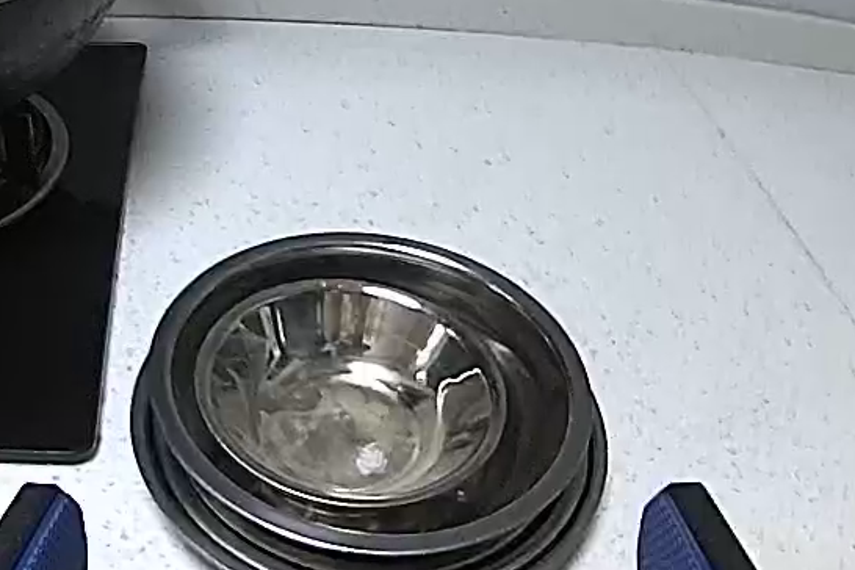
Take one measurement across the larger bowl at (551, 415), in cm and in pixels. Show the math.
Real size ≈ 19.0 cm
Opposite edges: (150, 347), (589, 445)
Size in the image = √((589 - 150)² + (445 - 347)²) = 450 px
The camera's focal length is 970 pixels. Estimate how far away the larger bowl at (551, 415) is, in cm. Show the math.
Distance = focal length · real size / size in the image = 970 · 19.0 / 450 = 41.0 cm
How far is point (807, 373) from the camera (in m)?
0.515
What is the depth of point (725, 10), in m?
0.825
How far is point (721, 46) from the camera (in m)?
0.846
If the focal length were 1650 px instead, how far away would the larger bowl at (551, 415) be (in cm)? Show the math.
Distance = focal length · real size / size in the image = 1650 · 19.0 / 450 = 69.7 cm
